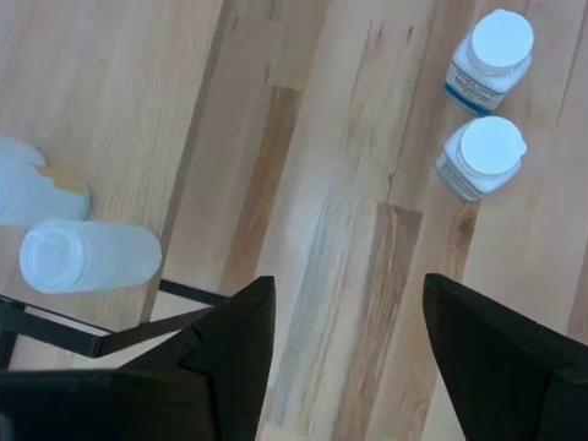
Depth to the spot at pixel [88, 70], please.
approximately 24.4 cm
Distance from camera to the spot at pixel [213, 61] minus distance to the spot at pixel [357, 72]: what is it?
approximately -12.6 cm
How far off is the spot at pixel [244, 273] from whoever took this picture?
approximately 37.0 cm
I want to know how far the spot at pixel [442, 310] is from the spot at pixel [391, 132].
approximately 28.5 cm
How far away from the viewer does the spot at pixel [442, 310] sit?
approximately 9.1 cm
